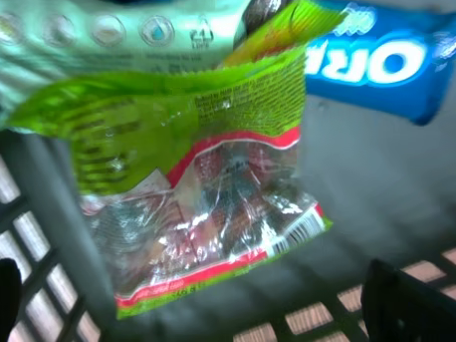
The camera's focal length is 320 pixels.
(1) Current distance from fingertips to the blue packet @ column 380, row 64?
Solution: Close to 5.8 inches.
